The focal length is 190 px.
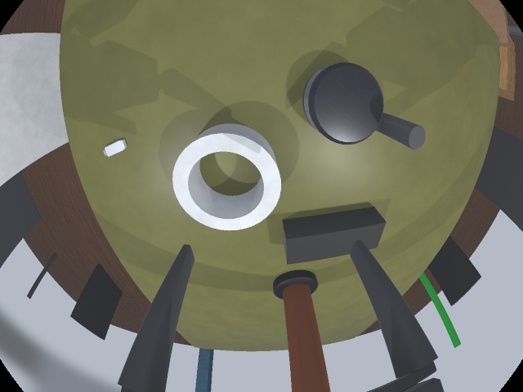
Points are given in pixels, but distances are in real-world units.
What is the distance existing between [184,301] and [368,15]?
0.634 metres

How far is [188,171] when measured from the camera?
17.3cm

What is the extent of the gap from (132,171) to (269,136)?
0.189m

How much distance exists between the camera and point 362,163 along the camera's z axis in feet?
0.741

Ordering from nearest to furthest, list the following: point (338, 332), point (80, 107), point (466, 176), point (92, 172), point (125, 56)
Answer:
1. point (125, 56)
2. point (80, 107)
3. point (92, 172)
4. point (466, 176)
5. point (338, 332)

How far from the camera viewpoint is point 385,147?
214mm

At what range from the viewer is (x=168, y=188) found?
0.774 feet

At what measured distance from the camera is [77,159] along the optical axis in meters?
0.200

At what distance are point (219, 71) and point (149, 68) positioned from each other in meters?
0.084

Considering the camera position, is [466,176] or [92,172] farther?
[466,176]

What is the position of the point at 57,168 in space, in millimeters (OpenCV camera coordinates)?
(-1733, -240, 950)

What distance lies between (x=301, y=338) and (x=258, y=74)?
13.91 inches

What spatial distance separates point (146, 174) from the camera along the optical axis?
0.223m

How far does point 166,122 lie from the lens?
19.1cm

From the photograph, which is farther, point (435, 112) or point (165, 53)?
point (435, 112)

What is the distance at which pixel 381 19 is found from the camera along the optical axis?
0.408 feet

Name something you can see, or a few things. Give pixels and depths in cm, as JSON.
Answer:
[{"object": "can", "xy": [343, 103], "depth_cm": 15.5}, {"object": "cylinder", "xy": [402, 130], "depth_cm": 13.5}, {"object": "block", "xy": [331, 233], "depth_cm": 23.3}, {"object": "plug", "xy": [115, 147], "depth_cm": 19.4}]

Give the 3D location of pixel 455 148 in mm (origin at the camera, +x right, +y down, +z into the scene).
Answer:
(346, -84, 209)
